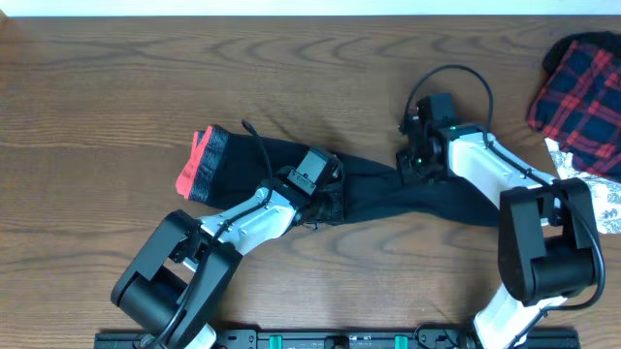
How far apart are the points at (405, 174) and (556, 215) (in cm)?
34.7
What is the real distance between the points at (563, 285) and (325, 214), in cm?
40.3
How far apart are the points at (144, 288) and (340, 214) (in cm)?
41.3
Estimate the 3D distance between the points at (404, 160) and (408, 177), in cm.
3.5
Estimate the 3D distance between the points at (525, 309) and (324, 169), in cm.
33.7
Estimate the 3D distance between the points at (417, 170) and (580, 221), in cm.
37.3
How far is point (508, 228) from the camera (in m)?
0.492
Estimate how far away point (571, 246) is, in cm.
48.9
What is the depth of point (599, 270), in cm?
48.0
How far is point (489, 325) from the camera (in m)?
0.648
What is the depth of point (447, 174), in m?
0.862
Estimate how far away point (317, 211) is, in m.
0.768
